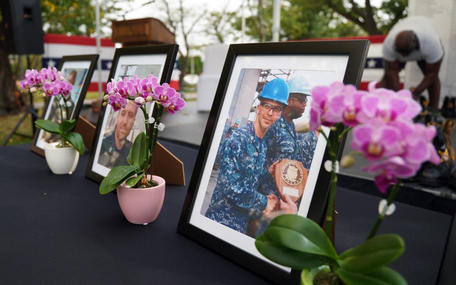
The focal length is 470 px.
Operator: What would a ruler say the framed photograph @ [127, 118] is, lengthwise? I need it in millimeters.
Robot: Estimated 353 mm.
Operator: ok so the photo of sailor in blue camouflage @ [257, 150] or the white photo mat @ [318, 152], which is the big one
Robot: The white photo mat, I'd say.
